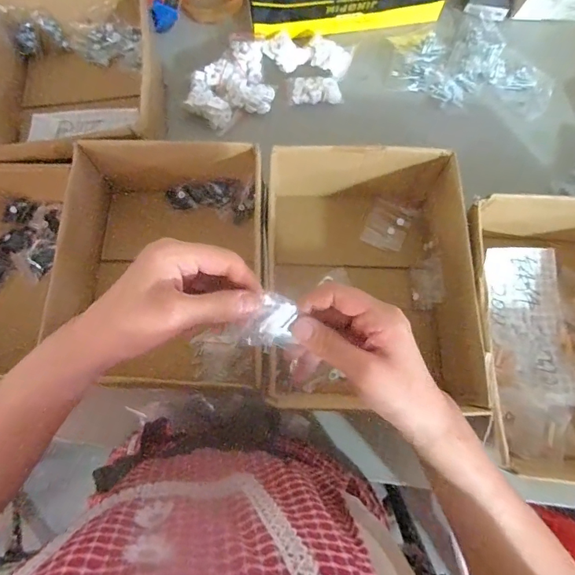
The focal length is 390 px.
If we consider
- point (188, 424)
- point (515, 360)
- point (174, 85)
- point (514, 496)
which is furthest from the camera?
point (174, 85)

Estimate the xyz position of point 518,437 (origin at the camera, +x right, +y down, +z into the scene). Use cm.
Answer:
(27.0, 17.3, 50.0)

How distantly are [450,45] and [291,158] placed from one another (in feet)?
1.37

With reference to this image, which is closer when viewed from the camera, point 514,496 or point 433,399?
point 433,399

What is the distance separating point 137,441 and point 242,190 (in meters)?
0.36

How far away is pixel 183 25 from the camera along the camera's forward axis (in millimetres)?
682

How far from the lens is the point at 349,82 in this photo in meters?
0.64

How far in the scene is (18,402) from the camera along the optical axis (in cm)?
27.0

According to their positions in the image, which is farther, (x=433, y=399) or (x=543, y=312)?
(x=543, y=312)

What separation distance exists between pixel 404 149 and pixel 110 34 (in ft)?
1.79

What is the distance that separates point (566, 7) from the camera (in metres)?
0.66

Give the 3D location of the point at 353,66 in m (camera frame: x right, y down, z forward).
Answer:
(0.110, -0.381, 0.651)

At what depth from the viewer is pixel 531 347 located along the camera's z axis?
553mm

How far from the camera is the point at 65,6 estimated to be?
1.817 feet

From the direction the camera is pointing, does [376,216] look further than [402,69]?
No

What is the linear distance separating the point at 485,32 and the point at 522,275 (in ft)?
1.46

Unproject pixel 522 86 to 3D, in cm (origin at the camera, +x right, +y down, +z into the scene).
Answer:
(39.3, -34.2, 66.1)

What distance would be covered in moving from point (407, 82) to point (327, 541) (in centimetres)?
66.3

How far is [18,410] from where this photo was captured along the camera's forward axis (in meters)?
0.27

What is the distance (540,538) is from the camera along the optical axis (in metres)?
0.34

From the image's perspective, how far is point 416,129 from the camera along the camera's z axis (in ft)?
2.06

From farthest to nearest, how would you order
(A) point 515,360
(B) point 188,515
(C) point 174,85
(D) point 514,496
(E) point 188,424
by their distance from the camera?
(C) point 174,85, (A) point 515,360, (E) point 188,424, (D) point 514,496, (B) point 188,515

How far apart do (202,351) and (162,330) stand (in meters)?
0.29
